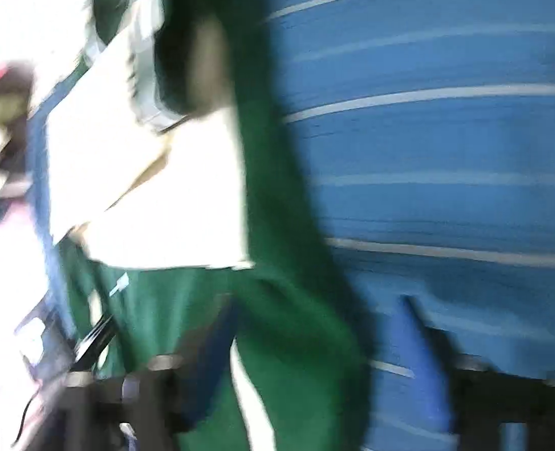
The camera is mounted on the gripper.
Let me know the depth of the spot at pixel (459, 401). approximately 5.7 centimetres
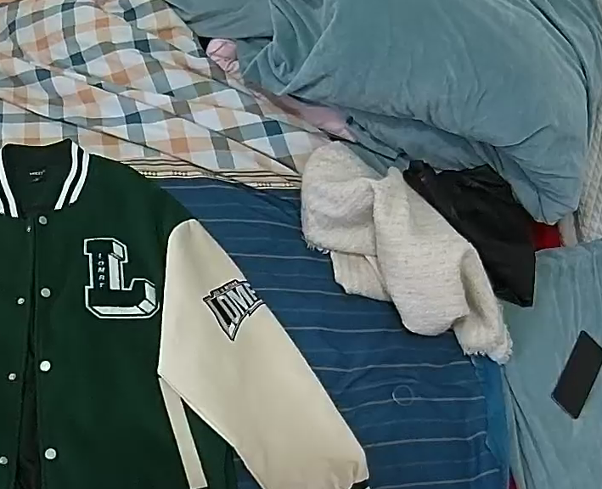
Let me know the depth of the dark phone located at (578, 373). approximately 73.5 centimetres
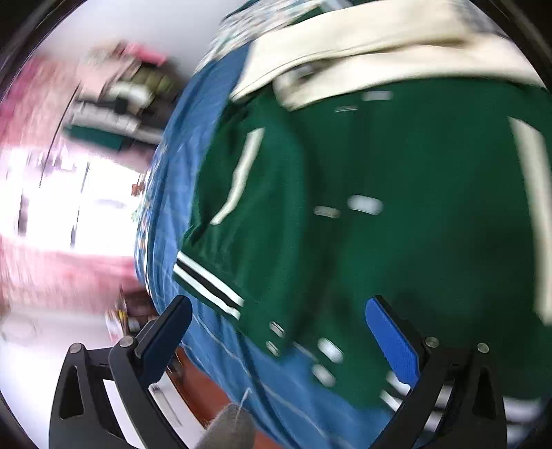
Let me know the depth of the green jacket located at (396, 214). approximately 15.2 centimetres
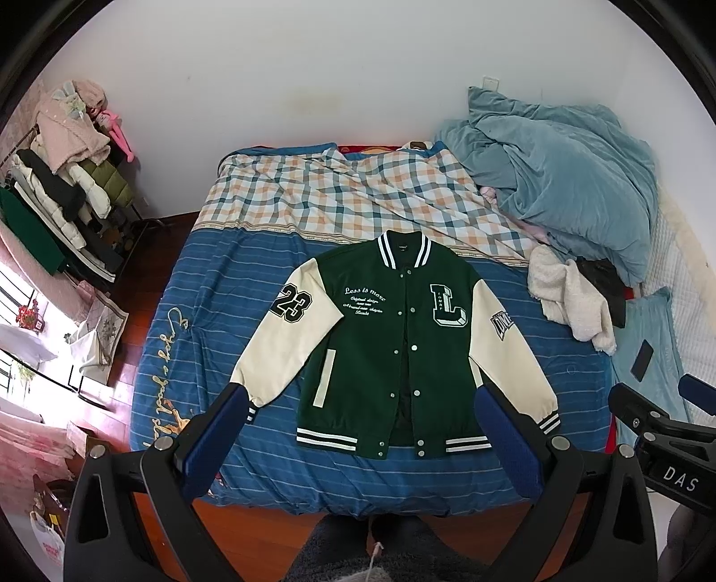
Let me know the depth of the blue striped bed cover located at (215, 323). approximately 66.4 centimetres
